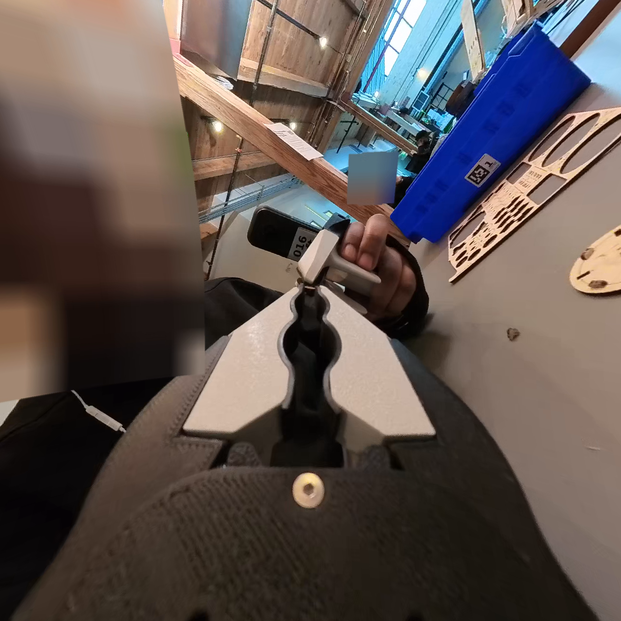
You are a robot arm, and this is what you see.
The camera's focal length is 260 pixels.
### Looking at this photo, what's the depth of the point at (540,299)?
6.7in.

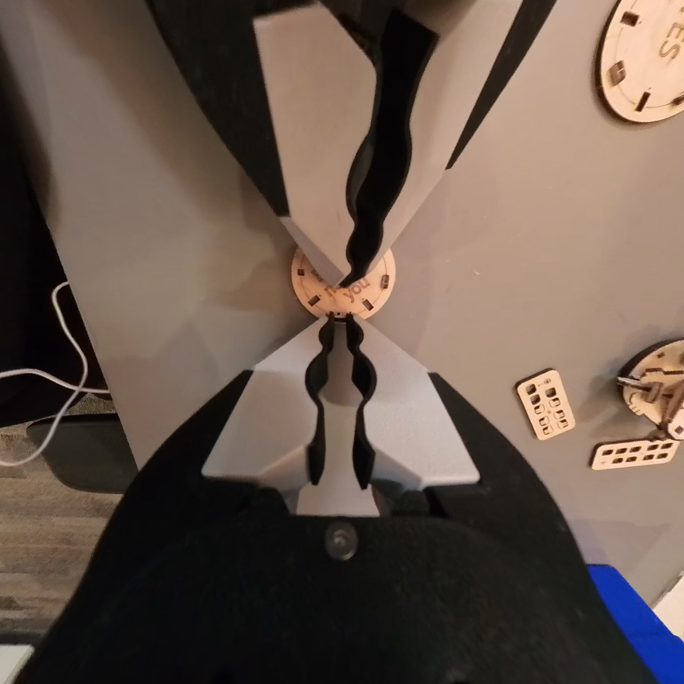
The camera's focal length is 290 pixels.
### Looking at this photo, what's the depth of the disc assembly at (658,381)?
6.0in.

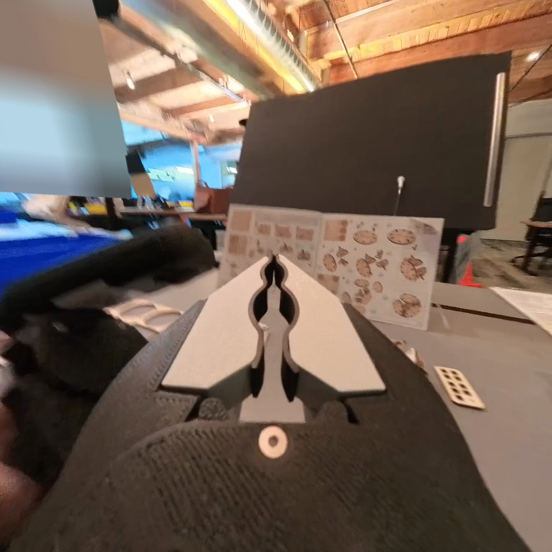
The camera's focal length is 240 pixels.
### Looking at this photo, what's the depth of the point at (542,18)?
131.2in.

